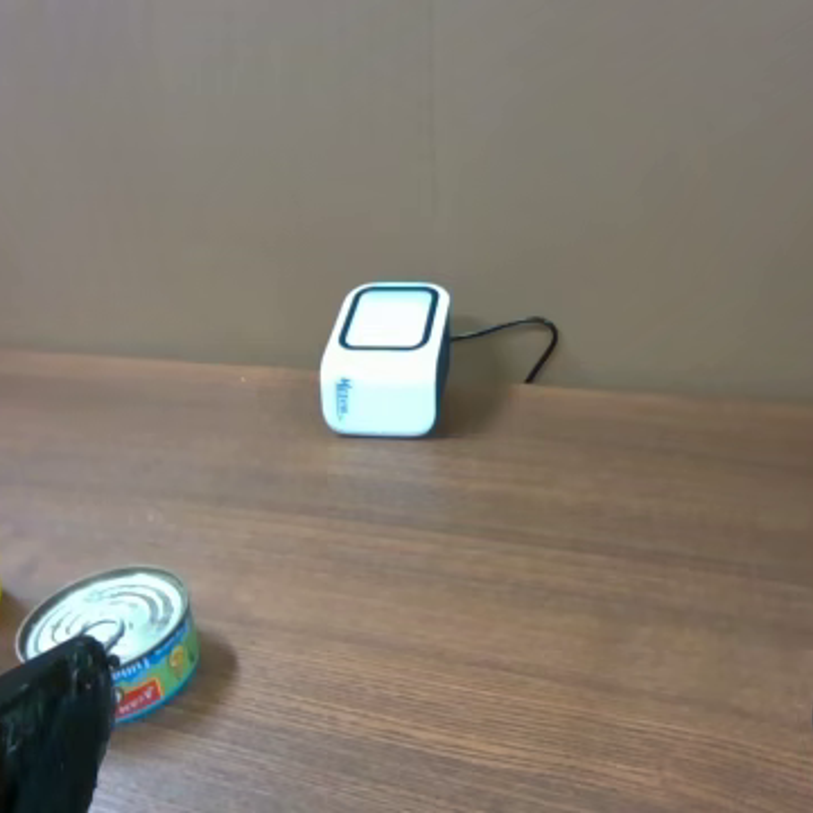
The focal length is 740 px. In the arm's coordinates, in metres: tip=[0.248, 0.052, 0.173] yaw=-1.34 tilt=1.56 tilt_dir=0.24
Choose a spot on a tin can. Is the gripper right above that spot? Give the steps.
Tin can: pixel (123, 608)
Where the gripper would land: below the picture
Offset right in the picture ≈ -0.169 m
Offset up in the picture ≈ 0.198 m
Picture right, in the arm's axes = (cos(yaw), sin(yaw)) = (cos(-1.34), sin(-1.34)) = (0.229, -0.973)
Picture up, in the arm's axes = (-sin(yaw), cos(yaw)) = (0.973, 0.229)
Move = offset right * picture right + offset up * picture up = -0.169 * (0.229, -0.973) + 0.198 * (0.973, 0.229) = (0.154, 0.210) m
Target = tip + move = (0.248, 0.052) + (0.154, 0.210) = (0.402, 0.262) m
Length of the move = sqrt(0.154^2 + 0.210^2) = 0.260 m
Lined up (within 0.02 m)? 0.260 >= 0.02, so no
